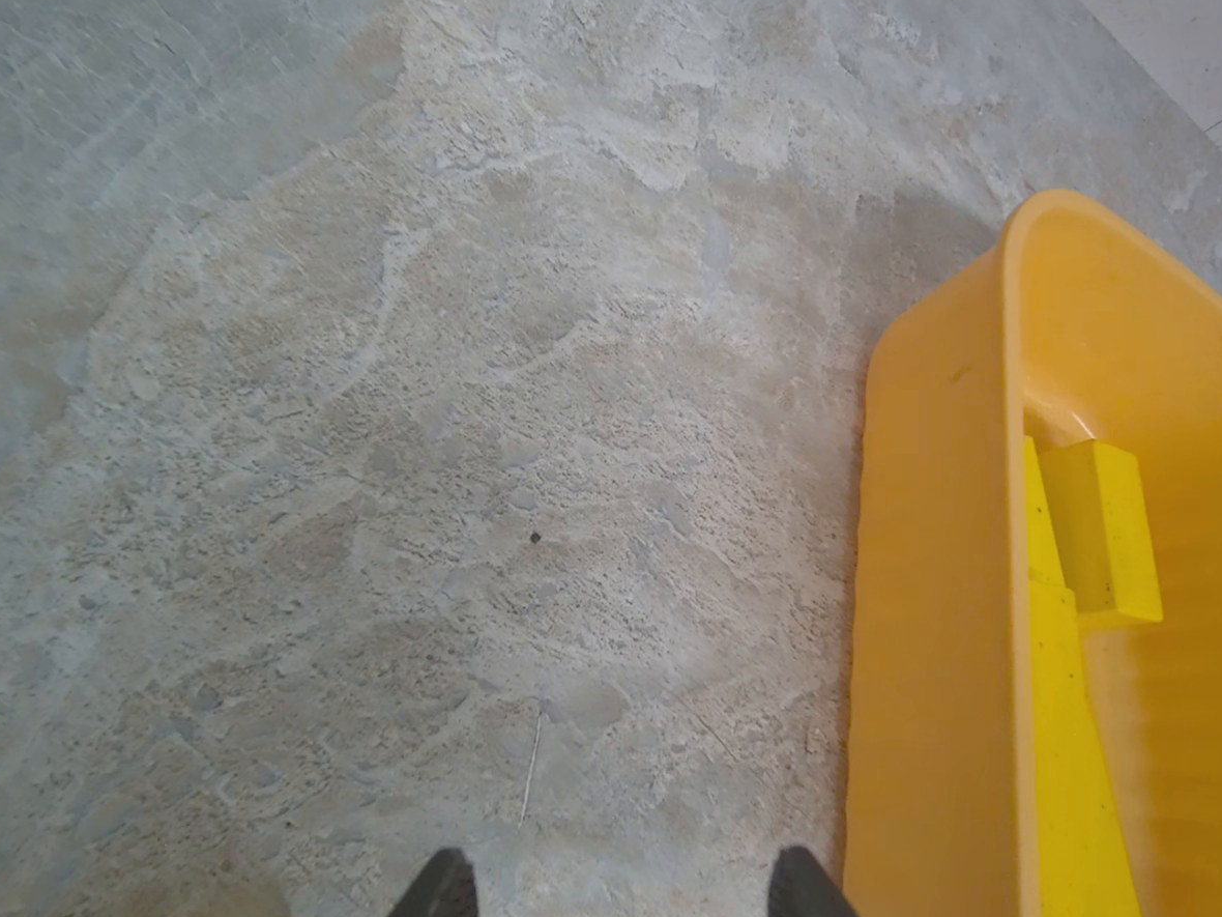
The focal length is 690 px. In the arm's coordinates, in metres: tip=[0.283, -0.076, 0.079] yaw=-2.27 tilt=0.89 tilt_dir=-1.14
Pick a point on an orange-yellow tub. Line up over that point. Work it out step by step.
Orange-yellow tub: pixel (1078, 340)
Going straight down, the gripper lands at: (482, 812)
Error right in the picture ≈ 0.207 m
Error up in the picture ≈ 0.142 m
Picture right, in the arm's axes = (cos(yaw), sin(yaw)) = (cos(-2.27), sin(-2.27)) = (-0.644, -0.765)
Picture up, in the arm's axes = (-sin(yaw), cos(yaw)) = (0.765, -0.644)
Move = error right × picture right + error up × picture up = 0.207 × (-0.644, -0.765) + 0.142 × (0.765, -0.644) = (-0.025, -0.250) m
New position = tip + move = (0.283, -0.076) + (-0.025, -0.250) = (0.258, -0.326) m
Distance to move = √((-0.025)² + (-0.250)²) = 0.251 m
Lined up to begin with (within 0.02 m)? 0.251 ≥ 0.02, so no
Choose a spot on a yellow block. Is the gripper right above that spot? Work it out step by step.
Yellow block: pixel (1092, 475)
Going straight down, the gripper lands at: (482, 812)
Error right in the picture ≈ 0.203 m
Error up in the picture ≈ 0.092 m
Picture right, in the arm's axes = (cos(yaw), sin(yaw)) = (cos(-2.27), sin(-2.27)) = (-0.644, -0.765)
Picture up, in the arm's axes = (-sin(yaw), cos(yaw)) = (0.765, -0.644)
Move = error right × picture right + error up × picture up = 0.203 × (-0.644, -0.765) + 0.092 × (0.765, -0.644) = (-0.060, -0.215) m
New position = tip + move = (0.283, -0.076) + (-0.060, -0.215) = (0.223, -0.291) m
Distance to move = √((-0.060)² + (-0.215)²) = 0.223 m
Lined up (within 0.02 m)? 0.223 ≥ 0.02, so no
